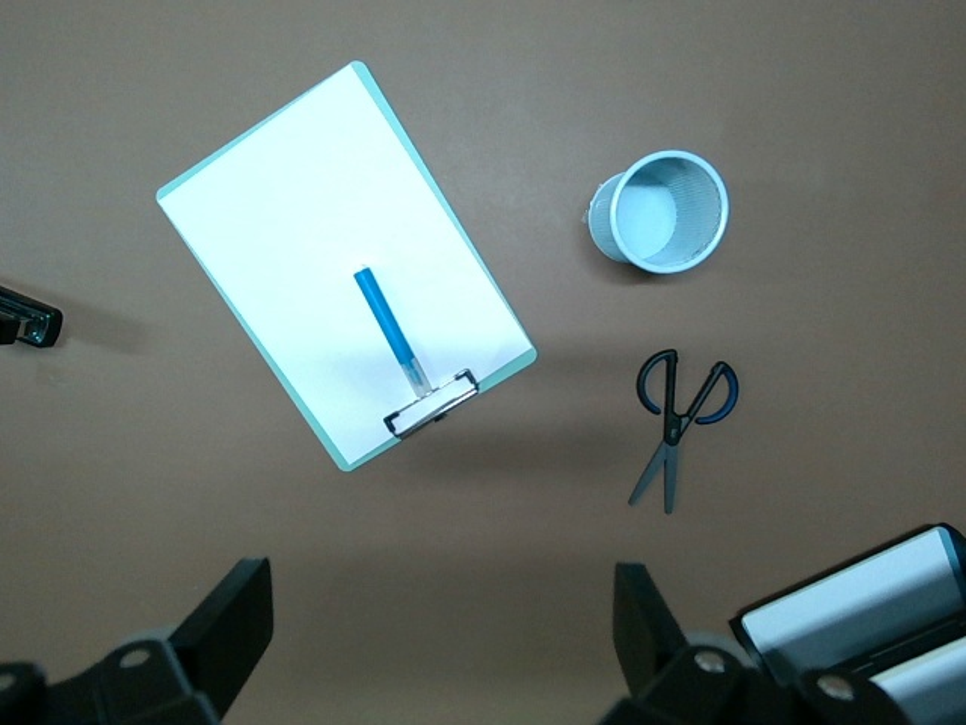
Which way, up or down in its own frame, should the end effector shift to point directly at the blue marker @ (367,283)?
up
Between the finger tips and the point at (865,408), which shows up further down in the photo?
the finger tips
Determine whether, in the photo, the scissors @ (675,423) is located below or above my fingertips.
above
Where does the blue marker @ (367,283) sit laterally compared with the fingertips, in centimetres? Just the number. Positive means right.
-9.3
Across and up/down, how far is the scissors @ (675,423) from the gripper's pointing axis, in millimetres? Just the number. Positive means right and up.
+196, -43
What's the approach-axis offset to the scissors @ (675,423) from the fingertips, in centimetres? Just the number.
39.5
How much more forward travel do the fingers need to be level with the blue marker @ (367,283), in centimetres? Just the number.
37.4
